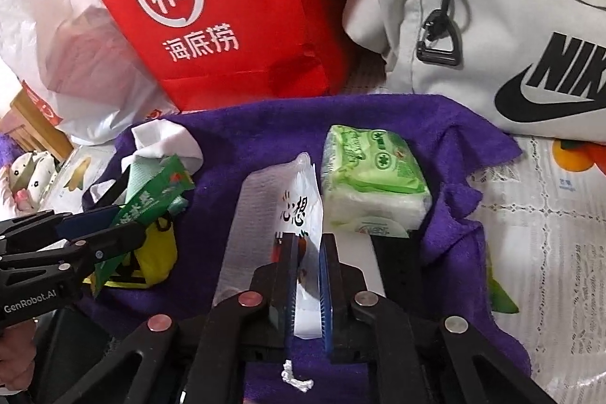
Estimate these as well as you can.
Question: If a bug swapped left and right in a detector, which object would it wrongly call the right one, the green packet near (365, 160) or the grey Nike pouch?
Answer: the green packet

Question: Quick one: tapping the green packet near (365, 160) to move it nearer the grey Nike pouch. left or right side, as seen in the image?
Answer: left

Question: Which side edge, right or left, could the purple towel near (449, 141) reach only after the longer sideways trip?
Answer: left

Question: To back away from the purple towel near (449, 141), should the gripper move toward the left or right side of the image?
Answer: left

